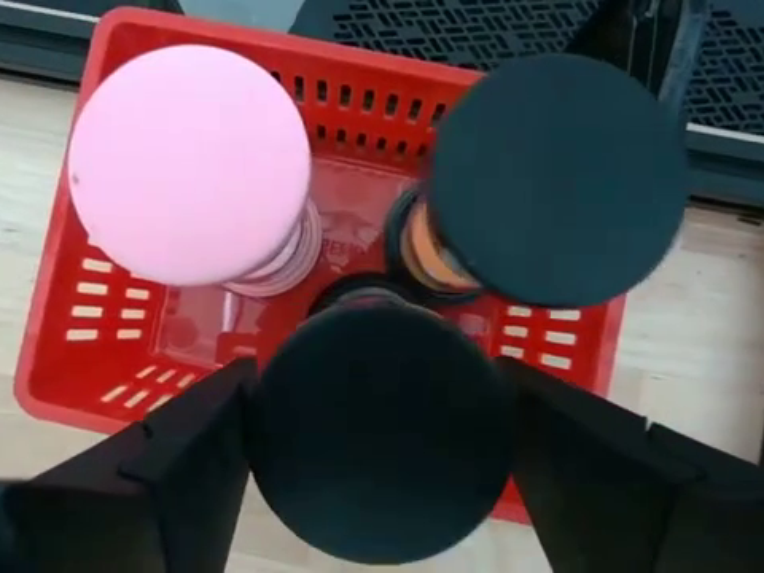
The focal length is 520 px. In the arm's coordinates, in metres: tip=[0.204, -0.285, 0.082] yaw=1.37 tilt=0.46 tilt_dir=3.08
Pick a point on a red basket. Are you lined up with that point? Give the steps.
Red basket: at (67, 370)
Where the gripper would land: (374, 379)
Gap right in the image ≈ -0.085 m
Gap up in the image ≈ -0.001 m
Image right, in the arm's axes = (cos(yaw), sin(yaw)) = (cos(1.37), sin(1.37)) = (0.199, 0.980)
Image up, in the arm's axes = (-sin(yaw), cos(yaw)) = (-0.980, 0.199)
Move = gap right × image right + gap up × image up = -0.085 × (0.199, 0.980) + (-0.001) × (-0.980, 0.199) = (-0.016, -0.083) m
Goal = tip + move = (0.204, -0.285) + (-0.016, -0.083) = (0.188, -0.368) m
Length of the move = √((-0.016)² + (-0.083)²) = 0.085 m
Lined up (within 0.02 m)? 0.085 ≥ 0.02, so no
